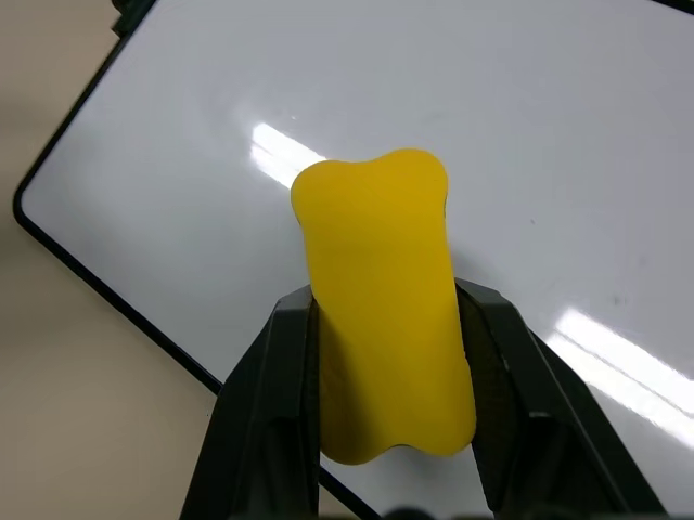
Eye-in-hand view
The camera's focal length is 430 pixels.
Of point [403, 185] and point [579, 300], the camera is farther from point [579, 300].
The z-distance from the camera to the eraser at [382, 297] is 84mm.
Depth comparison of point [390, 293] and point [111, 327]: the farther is point [111, 327].
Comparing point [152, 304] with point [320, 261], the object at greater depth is point [152, 304].
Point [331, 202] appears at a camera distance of 94mm.
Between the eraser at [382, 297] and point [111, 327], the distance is 130mm.
